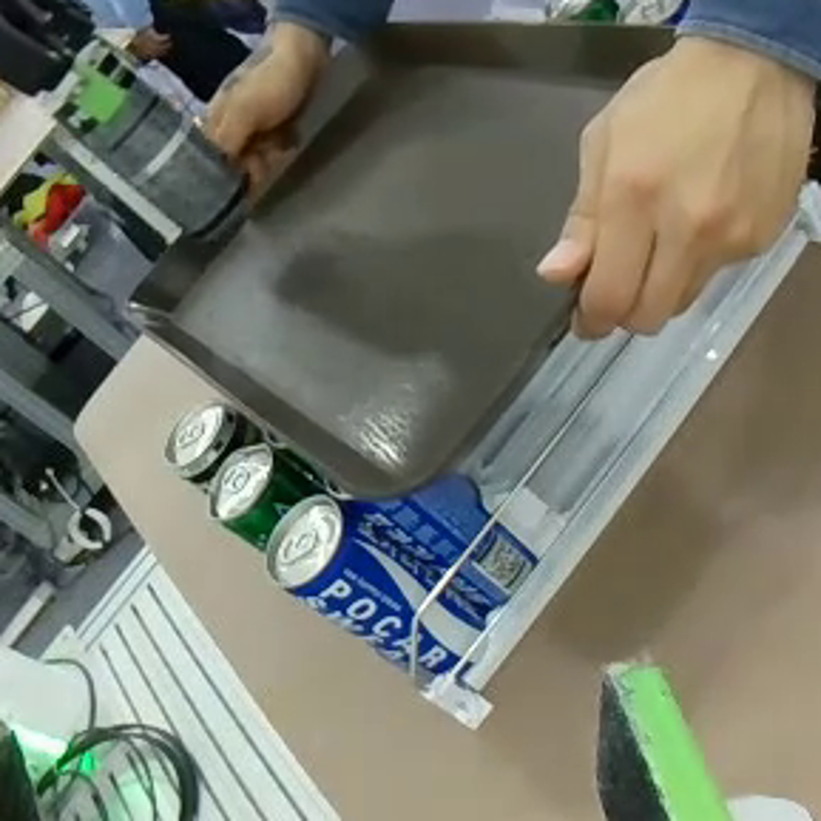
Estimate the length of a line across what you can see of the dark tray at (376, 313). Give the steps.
True size ≈ 29.2 cm
Opposite edges: (260, 423), (580, 27)
Size in pixels = √((580 − 260)² + (423 − 27)²) = 509 px
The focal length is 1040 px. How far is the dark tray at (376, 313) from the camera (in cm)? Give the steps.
Depth = focal length × true size ÷ size in pixels = 1040 × 29.2 ÷ 509 = 59.7 cm
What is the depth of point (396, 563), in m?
0.528
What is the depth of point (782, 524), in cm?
51.2
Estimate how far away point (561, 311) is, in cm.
45.1
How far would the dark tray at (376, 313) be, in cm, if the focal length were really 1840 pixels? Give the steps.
Depth = focal length × true size ÷ size in pixels = 1840 × 29.2 ÷ 509 = 105.6 cm
